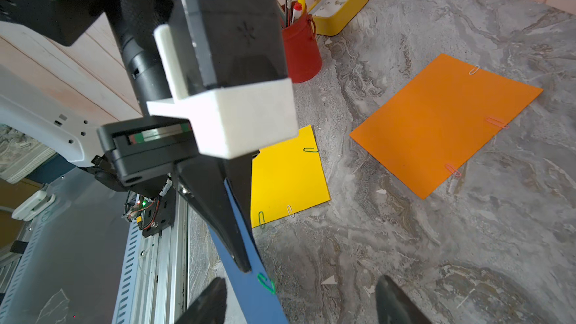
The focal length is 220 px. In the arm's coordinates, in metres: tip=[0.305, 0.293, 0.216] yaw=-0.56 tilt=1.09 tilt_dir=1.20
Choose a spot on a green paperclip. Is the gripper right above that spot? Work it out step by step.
Green paperclip: pixel (263, 279)
Where the gripper would land: (365, 311)
Offset right in the image ≈ -0.042 m
Offset up in the image ≈ 0.011 m
Image right, in the arm's axes = (cos(yaw), sin(yaw)) = (cos(-0.56), sin(-0.56)) = (0.847, -0.531)
Image up, in the arm's axes = (-sin(yaw), cos(yaw)) = (0.531, 0.847)
Move = offset right × image right + offset up × image up = -0.042 × (0.847, -0.531) + 0.011 × (0.531, 0.847) = (-0.030, 0.032) m
Target = tip + move = (0.305, 0.293) + (-0.030, 0.032) = (0.275, 0.325) m
Distance to move = √((-0.030)² + 0.032²) = 0.044 m
Lined up (within 0.02 m)? 0.044 ≥ 0.02, so no
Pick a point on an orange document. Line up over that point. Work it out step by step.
Orange document: pixel (456, 104)
Where the gripper would land: (365, 311)
Offset right in the image ≈ 0.175 m
Offset up in the image ≈ 0.249 m
Image right, in the arm's axes = (cos(yaw), sin(yaw)) = (cos(-0.56), sin(-0.56)) = (0.847, -0.531)
Image up, in the arm's axes = (-sin(yaw), cos(yaw)) = (0.531, 0.847)
Move = offset right × image right + offset up × image up = 0.175 × (0.847, -0.531) + 0.249 × (0.531, 0.847) = (0.280, 0.118) m
Target = tip + move = (0.305, 0.293) + (0.280, 0.118) = (0.585, 0.411) m
Distance to move = √(0.280² + 0.118²) = 0.304 m
Lined up before the move (within 0.02 m)? 0.304 ≥ 0.02, so no
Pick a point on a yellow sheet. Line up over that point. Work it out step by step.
Yellow sheet: pixel (287, 172)
Where the gripper would land: (365, 311)
Offset right in the image ≈ -0.107 m
Offset up in the image ≈ 0.196 m
Image right, in the arm's axes = (cos(yaw), sin(yaw)) = (cos(-0.56), sin(-0.56)) = (0.847, -0.531)
Image up, in the arm's axes = (-sin(yaw), cos(yaw)) = (0.531, 0.847)
Move = offset right × image right + offset up × image up = -0.107 × (0.847, -0.531) + 0.196 × (0.531, 0.847) = (0.013, 0.223) m
Target = tip + move = (0.305, 0.293) + (0.013, 0.223) = (0.318, 0.516) m
Distance to move = √(0.013² + 0.223²) = 0.223 m
Lined up before the move (within 0.02 m)? 0.223 ≥ 0.02, so no
